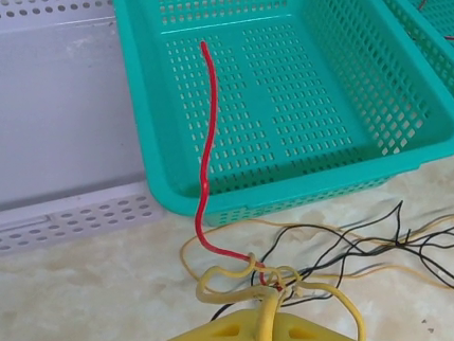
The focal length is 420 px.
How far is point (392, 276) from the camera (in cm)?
37.7
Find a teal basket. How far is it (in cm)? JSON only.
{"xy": [333, 106], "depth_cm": 47.7}
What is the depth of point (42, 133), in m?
0.433
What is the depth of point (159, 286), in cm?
35.8
